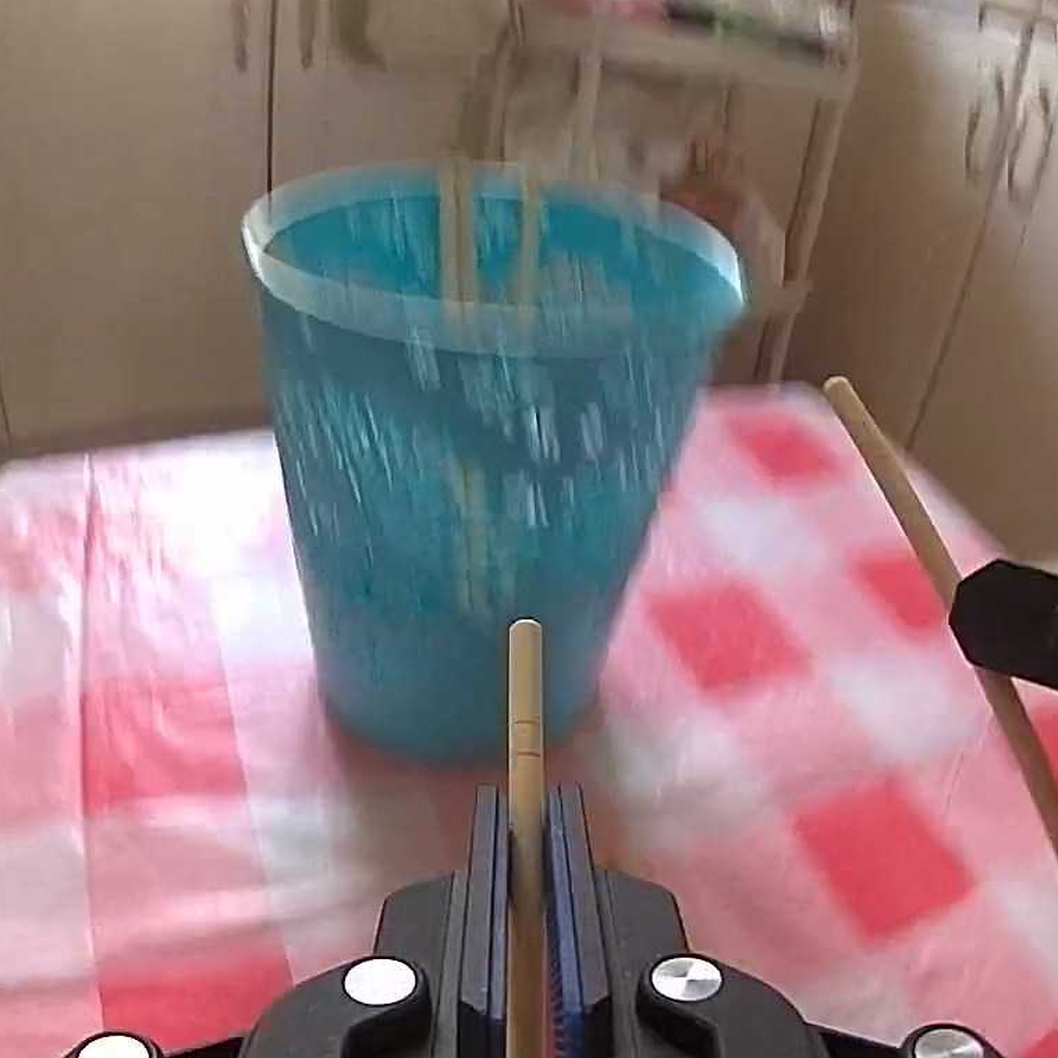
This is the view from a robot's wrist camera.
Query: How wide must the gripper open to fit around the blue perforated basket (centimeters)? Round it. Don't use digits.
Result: Eleven centimetres
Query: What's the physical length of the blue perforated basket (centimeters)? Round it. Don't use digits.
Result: Nineteen centimetres
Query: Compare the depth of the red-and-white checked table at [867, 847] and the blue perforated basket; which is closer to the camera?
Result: The blue perforated basket
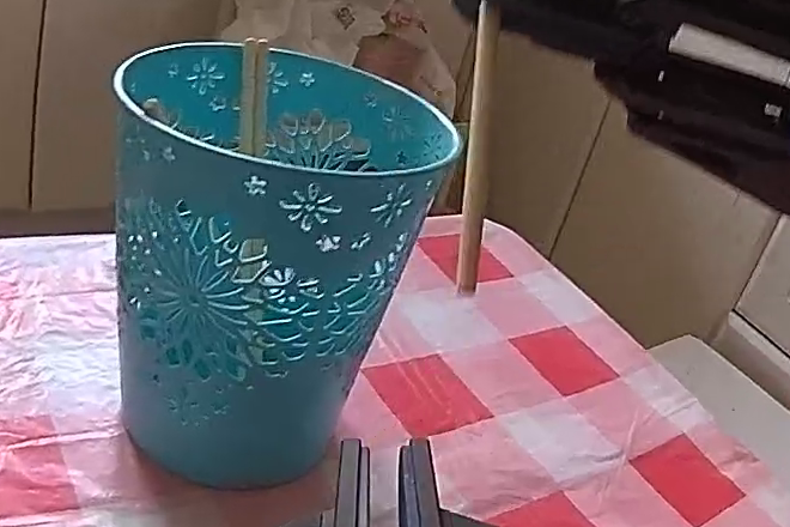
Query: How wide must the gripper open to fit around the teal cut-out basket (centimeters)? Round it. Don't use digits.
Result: Eleven centimetres
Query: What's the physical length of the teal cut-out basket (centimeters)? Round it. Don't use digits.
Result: Nineteen centimetres
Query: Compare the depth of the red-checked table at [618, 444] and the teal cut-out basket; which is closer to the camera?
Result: The teal cut-out basket
